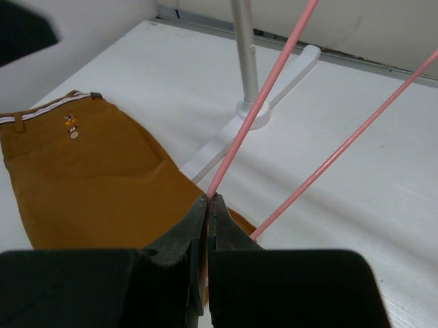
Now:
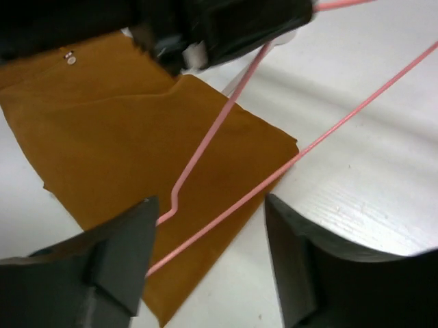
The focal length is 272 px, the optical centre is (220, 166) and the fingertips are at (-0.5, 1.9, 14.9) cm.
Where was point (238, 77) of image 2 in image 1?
[212, 162]
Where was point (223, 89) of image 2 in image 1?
[194, 177]
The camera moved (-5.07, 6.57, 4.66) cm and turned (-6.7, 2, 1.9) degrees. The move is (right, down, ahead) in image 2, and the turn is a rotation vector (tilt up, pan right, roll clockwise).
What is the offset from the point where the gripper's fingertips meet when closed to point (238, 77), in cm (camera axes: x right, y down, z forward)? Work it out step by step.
In image 1: (212, 162)
Lens distortion: small
Without the rotation = (212, 162) rotated by (6.7, -2, -1.9) degrees = (202, 130)
Disparity in y = 130 - 77 = 53 px
Pixels from centre = 130 - 166 = -36 px
Depth = (focal length * move down - pixels from centre * move ahead) / disparity = (272 * 6.57 - (-36) * 4.66) / 53 = (1787.04 - (-167.76)) / 53 = 1954.8 / 53 = 36.9 cm
Right of the camera = (x - centre x) * depth / focal length = (238 - 220) * 36.9 / 272 = 2.4 cm
Down from the camera = (y - centre y) * depth / focal length = (77 - 166) * 36.9 / 272 = -12.1 cm
From the fingertips = (right, down, depth) - fingertips = (2.4, -12.1, 36.9) - (-0.5, 1.9, 14.9) = (2.9, -14.0, 22.0) cm
Between the fingers? no
